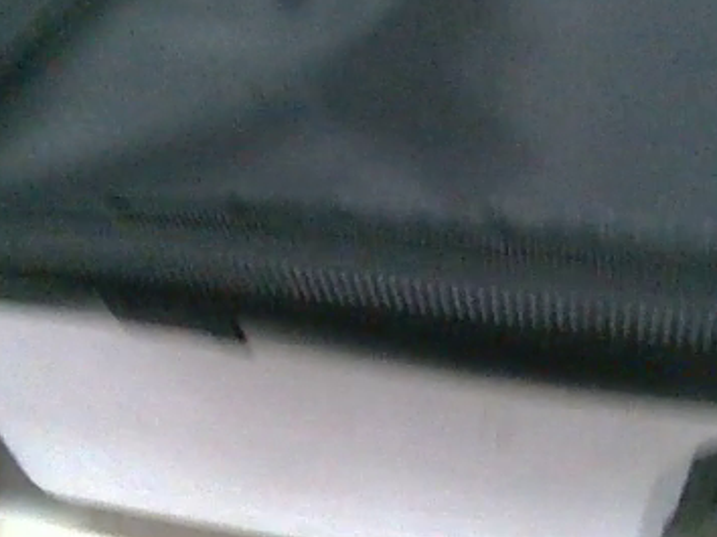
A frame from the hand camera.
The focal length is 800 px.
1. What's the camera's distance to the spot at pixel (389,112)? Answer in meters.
0.208 m.
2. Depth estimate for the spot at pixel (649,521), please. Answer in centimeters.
16.0 cm.
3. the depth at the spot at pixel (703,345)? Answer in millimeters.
117 mm.
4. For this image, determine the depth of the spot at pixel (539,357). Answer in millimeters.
124 mm.
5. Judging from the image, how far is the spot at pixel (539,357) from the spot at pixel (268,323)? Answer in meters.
0.044 m.
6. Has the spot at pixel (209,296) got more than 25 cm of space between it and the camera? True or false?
False.
